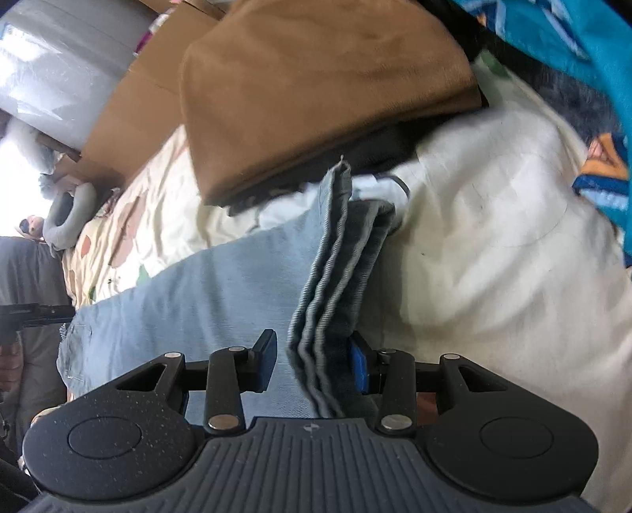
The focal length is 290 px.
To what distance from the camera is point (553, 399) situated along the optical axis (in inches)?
4.04

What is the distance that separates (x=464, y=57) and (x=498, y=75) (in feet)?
0.261

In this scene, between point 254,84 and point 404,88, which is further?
point 254,84

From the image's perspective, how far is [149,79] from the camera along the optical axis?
469 millimetres

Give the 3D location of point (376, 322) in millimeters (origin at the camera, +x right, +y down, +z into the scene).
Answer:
(36, 30, 172)

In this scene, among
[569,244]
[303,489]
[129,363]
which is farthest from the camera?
[129,363]

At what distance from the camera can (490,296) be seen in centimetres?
13.8

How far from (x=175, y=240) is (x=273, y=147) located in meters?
0.244

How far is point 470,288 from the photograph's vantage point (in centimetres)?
14.5

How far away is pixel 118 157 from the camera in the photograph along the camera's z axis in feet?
2.451

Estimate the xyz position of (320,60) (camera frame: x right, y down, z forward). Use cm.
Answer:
(0.3, -16.6, 18.7)

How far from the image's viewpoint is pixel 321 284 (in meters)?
0.133

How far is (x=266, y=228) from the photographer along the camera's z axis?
0.267 meters

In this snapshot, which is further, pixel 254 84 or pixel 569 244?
pixel 254 84

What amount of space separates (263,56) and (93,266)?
80.9cm

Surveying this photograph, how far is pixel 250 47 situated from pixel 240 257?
209 mm

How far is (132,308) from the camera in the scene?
401 mm

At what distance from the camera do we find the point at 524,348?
0.120 meters

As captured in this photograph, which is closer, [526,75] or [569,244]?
[569,244]

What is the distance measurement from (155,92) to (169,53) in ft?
0.443

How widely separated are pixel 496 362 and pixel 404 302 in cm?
6.5

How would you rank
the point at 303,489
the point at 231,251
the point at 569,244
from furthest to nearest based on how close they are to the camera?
the point at 231,251
the point at 569,244
the point at 303,489

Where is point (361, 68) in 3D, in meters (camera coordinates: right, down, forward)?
(0.032, -0.145, 0.172)
